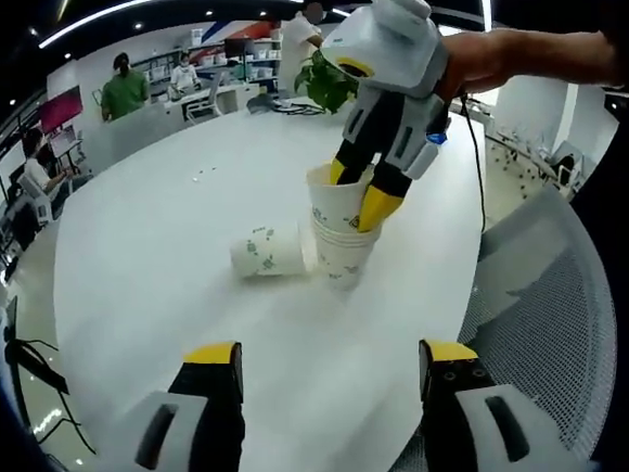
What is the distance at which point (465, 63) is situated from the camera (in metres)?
0.112

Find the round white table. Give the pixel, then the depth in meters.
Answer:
(159, 194), 0.445 meters

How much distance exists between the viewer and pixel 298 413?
6.55 inches

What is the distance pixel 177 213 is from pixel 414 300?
0.432 metres

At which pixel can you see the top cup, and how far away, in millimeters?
(333, 200), 200 millimeters

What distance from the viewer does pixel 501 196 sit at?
6.607 ft

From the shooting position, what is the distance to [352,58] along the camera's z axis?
0.115m

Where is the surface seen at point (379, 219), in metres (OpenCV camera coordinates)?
(0.057, -0.015, 0.198)

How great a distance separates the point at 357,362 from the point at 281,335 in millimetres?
85

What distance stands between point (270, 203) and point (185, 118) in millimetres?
2578

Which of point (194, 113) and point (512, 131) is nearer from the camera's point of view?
point (194, 113)

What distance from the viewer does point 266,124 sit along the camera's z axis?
2.697ft

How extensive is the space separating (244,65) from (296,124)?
12.386 ft

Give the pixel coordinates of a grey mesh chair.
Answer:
[539, 303]

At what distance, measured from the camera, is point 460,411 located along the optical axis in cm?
4.5

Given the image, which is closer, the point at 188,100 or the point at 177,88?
the point at 188,100

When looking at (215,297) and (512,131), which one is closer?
(215,297)

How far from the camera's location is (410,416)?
156 mm

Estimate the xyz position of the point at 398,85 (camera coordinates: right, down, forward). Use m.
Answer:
(0.057, -0.106, 0.127)

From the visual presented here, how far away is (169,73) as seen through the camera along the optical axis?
311.6 cm

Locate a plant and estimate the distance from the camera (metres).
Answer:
(322, 80), 0.696 metres
